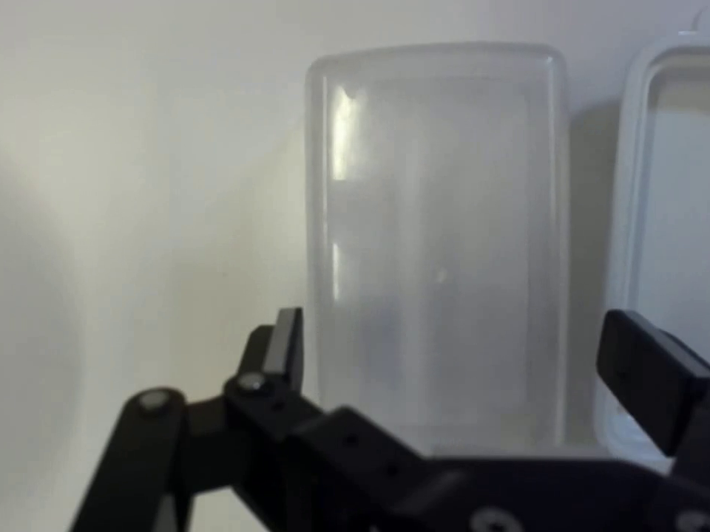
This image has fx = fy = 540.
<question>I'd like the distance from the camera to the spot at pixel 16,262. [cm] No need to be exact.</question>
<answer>Roughly 25 cm from the viewpoint.</answer>
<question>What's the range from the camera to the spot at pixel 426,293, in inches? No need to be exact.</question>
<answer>I'd estimate 9 in.</answer>
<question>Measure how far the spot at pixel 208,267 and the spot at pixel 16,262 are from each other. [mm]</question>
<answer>Approximately 92 mm.</answer>
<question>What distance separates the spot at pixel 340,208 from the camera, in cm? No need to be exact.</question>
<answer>The camera is 23 cm from the spot at pixel 340,208.</answer>
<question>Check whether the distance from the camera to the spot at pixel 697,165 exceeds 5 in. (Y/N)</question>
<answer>Y</answer>
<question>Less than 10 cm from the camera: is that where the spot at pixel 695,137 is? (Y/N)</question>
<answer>N</answer>
